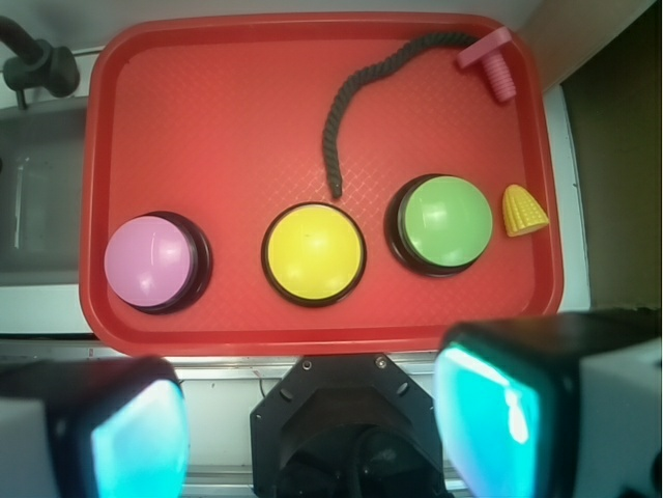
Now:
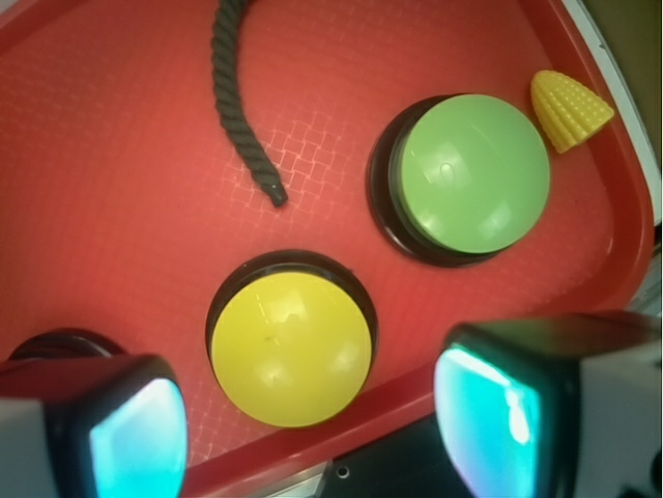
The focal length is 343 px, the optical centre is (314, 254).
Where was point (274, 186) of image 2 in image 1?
[337, 185]
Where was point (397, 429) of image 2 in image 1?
[349, 352]
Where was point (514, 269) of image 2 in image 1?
[456, 293]
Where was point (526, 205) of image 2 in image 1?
[469, 247]
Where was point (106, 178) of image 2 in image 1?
[244, 144]
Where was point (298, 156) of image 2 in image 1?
[356, 176]
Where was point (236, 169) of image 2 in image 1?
[319, 169]
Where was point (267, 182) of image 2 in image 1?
[334, 181]
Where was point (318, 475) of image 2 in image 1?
[290, 363]
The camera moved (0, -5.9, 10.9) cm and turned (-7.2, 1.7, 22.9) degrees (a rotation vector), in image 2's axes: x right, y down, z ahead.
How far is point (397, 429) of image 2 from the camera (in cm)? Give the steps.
Same point in image 1: (349, 352)
Lens distortion: small
Corrected for the turn = (349, 352) rotated by (7.2, -1.7, -22.9) degrees = (364, 289)
Shift in y = 289 - 429 = -140 px
Pixels from centre = 289 - 254 = 35 px
Depth = (focal length * move down - pixels from centre * move ahead) / shift = (343 * (-5.9) - 35 * 10.9) / (-140) = (-2023.7 - 381.5) / (-140) = -2405.2 / (-140) = 17.2 cm
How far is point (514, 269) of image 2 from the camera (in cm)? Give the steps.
Same point in image 1: (456, 293)
Lens distortion: small
Corrected for the turn = (456, 293) rotated by (7.2, -1.7, -22.9) degrees = (440, 195)
Shift in x = 440 - 514 = -74 px
Pixels from centre = 440 - 314 = 126 px
Depth = (focal length * move right - pixels from centre * move ahead) / shift = (343 * 0 - 126 * 10.9) / (-74) = (0 - 1373.4) / (-74) = -1373.4 / (-74) = 18.6 cm
